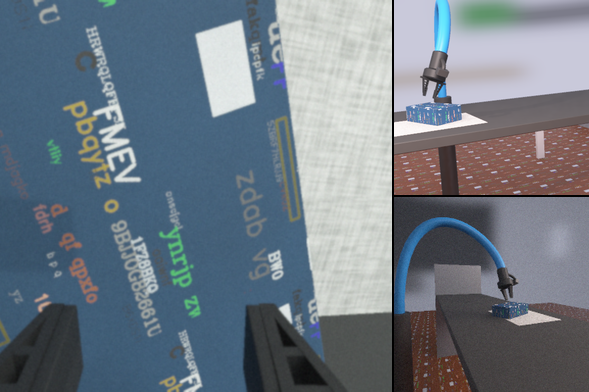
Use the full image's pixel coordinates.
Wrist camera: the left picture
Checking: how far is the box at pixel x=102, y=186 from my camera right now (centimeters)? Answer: Around 10.5 cm.
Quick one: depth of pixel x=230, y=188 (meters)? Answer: Around 0.119 m.
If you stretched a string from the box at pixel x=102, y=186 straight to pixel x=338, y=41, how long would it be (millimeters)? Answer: 117 mm
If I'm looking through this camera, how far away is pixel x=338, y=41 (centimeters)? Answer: The camera is 17.8 cm from pixel x=338, y=41.
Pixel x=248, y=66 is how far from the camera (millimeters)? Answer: The depth is 109 mm.
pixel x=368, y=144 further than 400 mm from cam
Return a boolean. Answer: False
